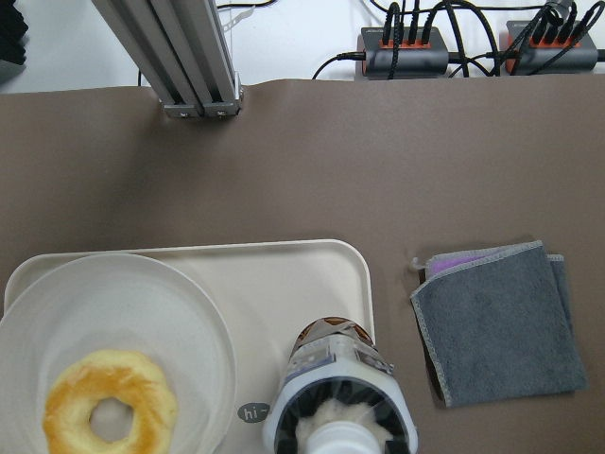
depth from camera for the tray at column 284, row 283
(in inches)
14.9

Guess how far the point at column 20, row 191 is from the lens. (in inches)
15.2

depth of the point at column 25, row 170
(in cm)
38.8

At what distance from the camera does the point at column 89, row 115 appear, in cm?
39.7

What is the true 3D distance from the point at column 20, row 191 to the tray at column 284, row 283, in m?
0.247

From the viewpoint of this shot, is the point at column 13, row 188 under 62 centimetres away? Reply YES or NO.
YES.

